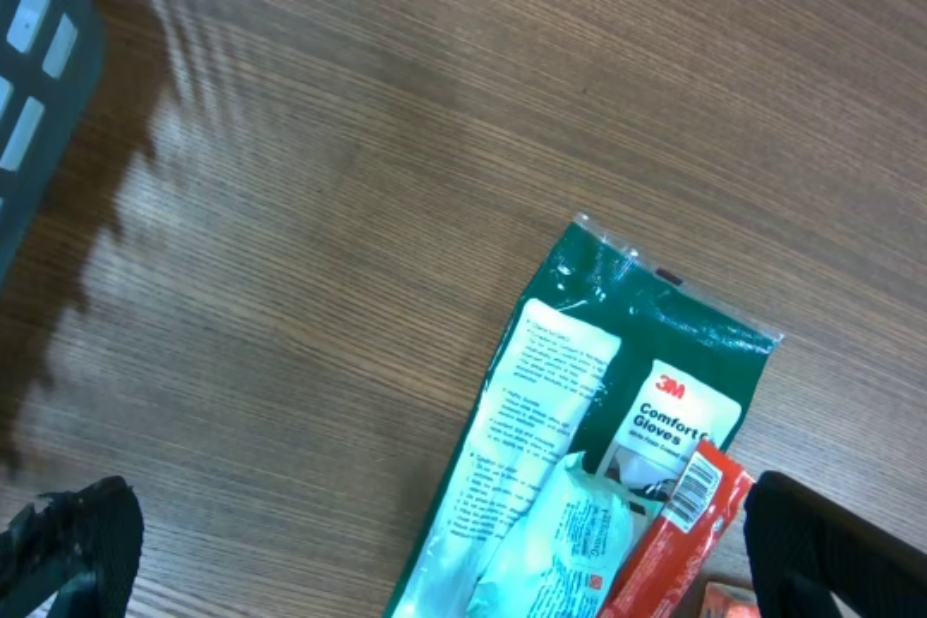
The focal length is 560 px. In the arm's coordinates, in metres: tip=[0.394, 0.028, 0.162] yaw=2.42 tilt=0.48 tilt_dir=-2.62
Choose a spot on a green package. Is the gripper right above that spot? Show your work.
Green package: at (624, 371)
Spot straight below the gripper: (394, 379)
Gap right in the picture: about 0.109 m
Gap up in the picture: about 0.004 m
Picture right, in the arm's axes = (cos(yaw), sin(yaw)) = (cos(2.42), sin(2.42)) = (-0.751, 0.661)
Picture up, in the arm's axes = (-sin(yaw), cos(yaw)) = (-0.661, -0.751)
Move = gap right * picture right + gap up * picture up = 0.109 * (-0.751, 0.661) + 0.004 * (-0.661, -0.751) = (-0.085, 0.069) m
New position = tip + move = (0.394, 0.028) + (-0.085, 0.069) = (0.309, 0.097) m
Length of the move = sqrt((-0.085)^2 + 0.069^2) = 0.109 m
Lined up (within 0.02 m)? 0.109 >= 0.02, so no
